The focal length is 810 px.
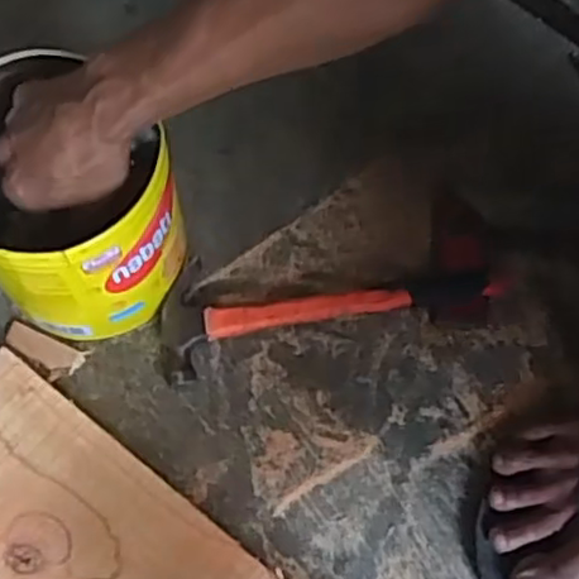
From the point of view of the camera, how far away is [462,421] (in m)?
0.601

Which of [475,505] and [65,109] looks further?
[475,505]

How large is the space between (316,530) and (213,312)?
0.577 feet

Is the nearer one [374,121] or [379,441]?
[379,441]

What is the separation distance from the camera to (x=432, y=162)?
0.683 meters

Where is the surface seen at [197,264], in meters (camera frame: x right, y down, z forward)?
(-0.073, -0.019, 0.637)

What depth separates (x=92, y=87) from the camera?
472 mm

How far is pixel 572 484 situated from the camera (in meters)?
0.555

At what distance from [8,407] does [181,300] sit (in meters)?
0.149

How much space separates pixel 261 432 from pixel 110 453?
110 mm

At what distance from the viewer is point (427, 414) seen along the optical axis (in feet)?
1.978

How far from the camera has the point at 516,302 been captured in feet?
2.052

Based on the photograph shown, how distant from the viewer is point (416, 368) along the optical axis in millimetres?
615

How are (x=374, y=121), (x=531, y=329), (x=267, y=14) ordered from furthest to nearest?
(x=374, y=121)
(x=531, y=329)
(x=267, y=14)

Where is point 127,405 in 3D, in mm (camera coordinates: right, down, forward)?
(-122, 87, 599)

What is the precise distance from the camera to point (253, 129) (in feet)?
2.244

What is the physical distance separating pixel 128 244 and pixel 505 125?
0.359m

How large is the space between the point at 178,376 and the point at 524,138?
35.4 cm

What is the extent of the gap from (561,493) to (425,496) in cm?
9.4

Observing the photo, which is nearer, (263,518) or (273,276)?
(263,518)

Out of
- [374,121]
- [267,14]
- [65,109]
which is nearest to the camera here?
[267,14]

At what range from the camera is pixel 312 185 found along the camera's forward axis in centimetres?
66.9

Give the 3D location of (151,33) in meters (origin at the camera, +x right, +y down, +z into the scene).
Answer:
(-0.078, -0.143, 0.455)
